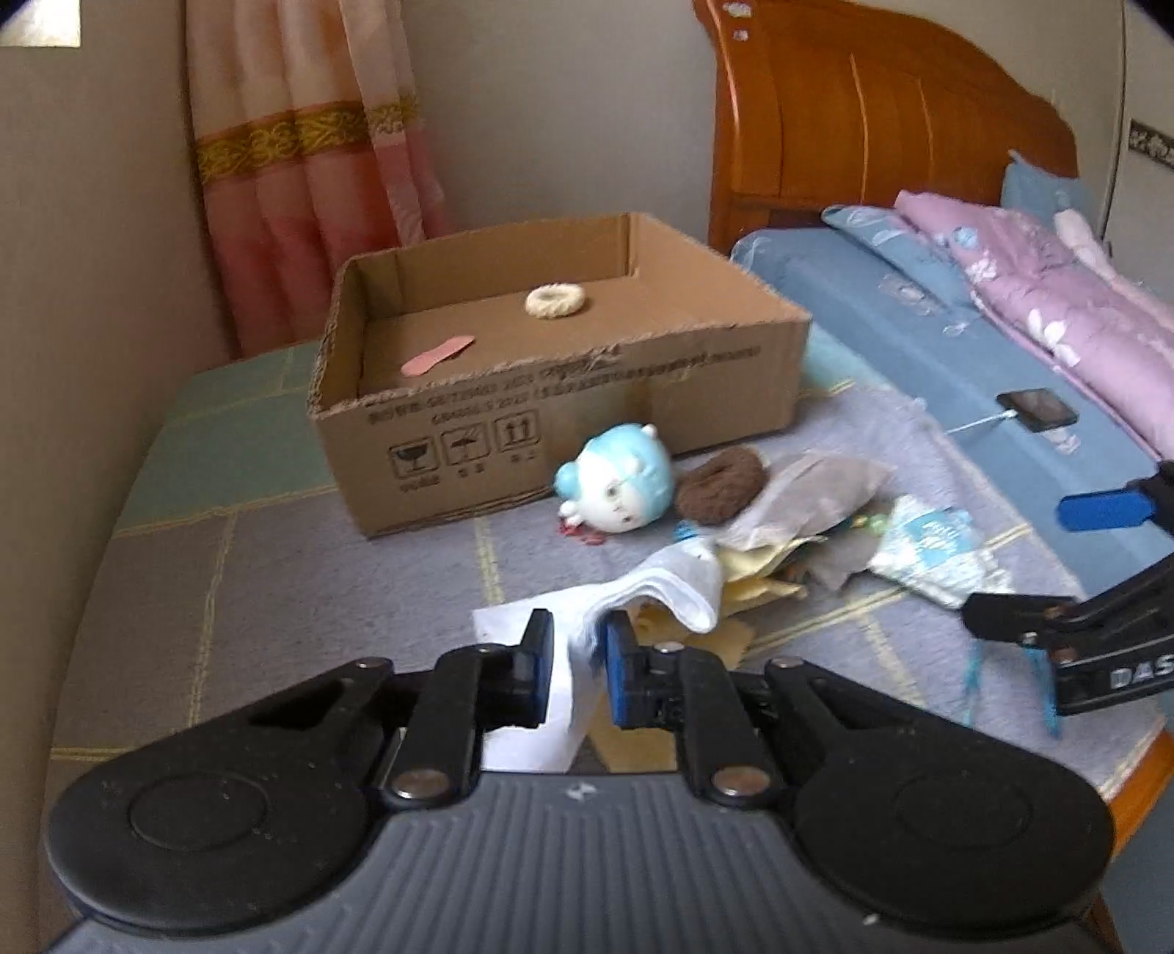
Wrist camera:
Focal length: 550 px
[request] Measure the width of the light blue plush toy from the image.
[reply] 0.052m.
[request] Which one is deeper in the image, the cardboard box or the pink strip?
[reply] The pink strip.
